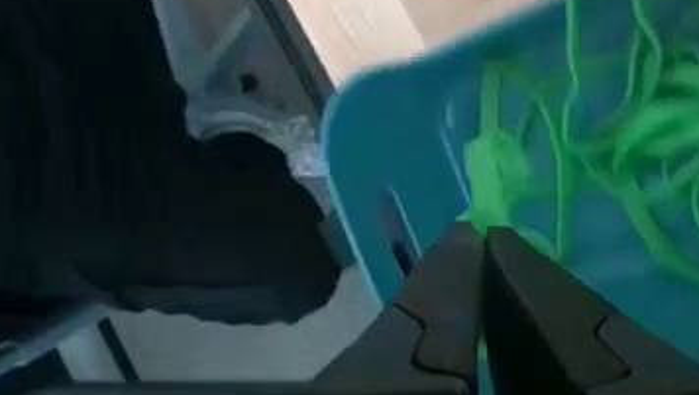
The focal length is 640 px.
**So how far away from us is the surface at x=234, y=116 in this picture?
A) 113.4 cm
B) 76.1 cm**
A) 113.4 cm

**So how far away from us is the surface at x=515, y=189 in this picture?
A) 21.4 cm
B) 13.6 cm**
A) 21.4 cm

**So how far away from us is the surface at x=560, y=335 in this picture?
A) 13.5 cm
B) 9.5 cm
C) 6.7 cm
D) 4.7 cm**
C) 6.7 cm

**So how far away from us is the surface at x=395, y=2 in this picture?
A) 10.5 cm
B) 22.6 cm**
B) 22.6 cm

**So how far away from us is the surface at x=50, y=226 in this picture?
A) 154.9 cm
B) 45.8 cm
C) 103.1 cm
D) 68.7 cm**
D) 68.7 cm

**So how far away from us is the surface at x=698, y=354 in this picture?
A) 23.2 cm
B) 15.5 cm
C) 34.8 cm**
B) 15.5 cm

